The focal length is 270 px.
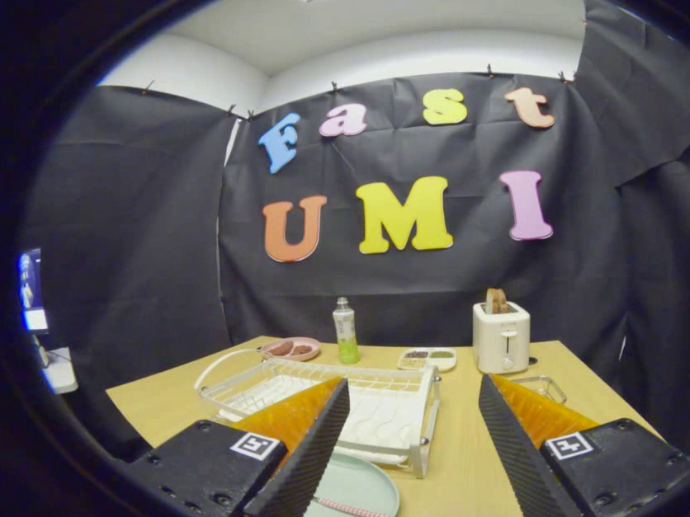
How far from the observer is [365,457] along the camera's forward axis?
9.46 inches

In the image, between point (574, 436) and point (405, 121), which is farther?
point (405, 121)

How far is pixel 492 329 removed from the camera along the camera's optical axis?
19.57 inches

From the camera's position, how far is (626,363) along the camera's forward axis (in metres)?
0.475

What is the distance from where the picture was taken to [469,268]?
2.740 feet

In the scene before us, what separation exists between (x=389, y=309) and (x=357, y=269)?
20.7 centimetres

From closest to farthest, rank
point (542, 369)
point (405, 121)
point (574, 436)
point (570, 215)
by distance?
point (574, 436) → point (542, 369) → point (570, 215) → point (405, 121)

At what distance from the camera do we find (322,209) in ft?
3.471

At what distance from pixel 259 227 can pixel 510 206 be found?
1039 millimetres

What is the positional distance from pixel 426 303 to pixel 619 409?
734 mm

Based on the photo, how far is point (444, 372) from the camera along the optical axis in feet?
1.861

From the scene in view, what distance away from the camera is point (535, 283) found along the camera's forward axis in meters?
0.749

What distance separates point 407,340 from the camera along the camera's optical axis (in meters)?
0.899

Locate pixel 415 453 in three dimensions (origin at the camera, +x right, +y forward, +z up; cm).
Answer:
(5.6, 20.2, -23.9)

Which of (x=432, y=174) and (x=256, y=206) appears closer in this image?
(x=432, y=174)

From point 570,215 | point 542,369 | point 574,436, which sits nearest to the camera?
point 574,436

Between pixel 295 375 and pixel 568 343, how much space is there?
0.939 metres

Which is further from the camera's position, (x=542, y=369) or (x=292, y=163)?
(x=292, y=163)

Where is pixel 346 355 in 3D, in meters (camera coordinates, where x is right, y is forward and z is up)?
(-0.009, 0.724, -0.318)

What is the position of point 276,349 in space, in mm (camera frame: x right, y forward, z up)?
(-247, 825, -334)

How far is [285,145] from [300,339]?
0.985 metres

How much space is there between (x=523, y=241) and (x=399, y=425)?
0.796 m

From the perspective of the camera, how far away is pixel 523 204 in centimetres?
77.6
